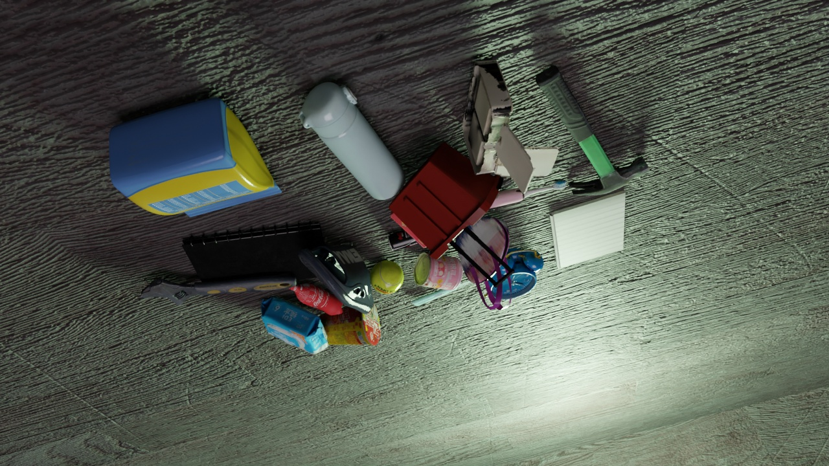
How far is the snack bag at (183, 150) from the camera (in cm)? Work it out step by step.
Edge pixels: (110, 180), (254, 142)
Real size parallel to the image plane: about 20.7 cm
Size in pixels = sqrt((254 - 110)^2 + (180 - 142)^2) = 149 px
Focal length: about 590 px
Distance = focal length * real size / size in pixels = 590 * 20.7 / 149 = 82.0 cm
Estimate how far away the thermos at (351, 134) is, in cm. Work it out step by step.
Edge pixels: (309, 91), (402, 186)
Real size parallel to the image plane: about 18.8 cm
Size in pixels = sqrt((402 - 309)^2 + (186 - 91)^2) = 133 px
Distance = focal length * real size / size in pixels = 590 * 18.8 / 133 = 83.4 cm
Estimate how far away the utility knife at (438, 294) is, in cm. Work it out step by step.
Edge pixels: (412, 304), (465, 282)
Real size parallel to the image plane: about 12.5 cm
Size in pixels = sqrt((465 - 412)^2 + (304 - 282)^2) = 57 px
Distance = focal length * real size / size in pixels = 590 * 12.5 / 57 = 129.4 cm
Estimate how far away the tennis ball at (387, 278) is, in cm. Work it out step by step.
Edge pixels: (386, 259), (386, 294)
Real size parallel to the image plane: about 6.7 cm
Size in pixels = 294 - 259 = 35 px
Distance = focal length * real size / size in pixels = 590 * 6.7 / 35 = 112.9 cm
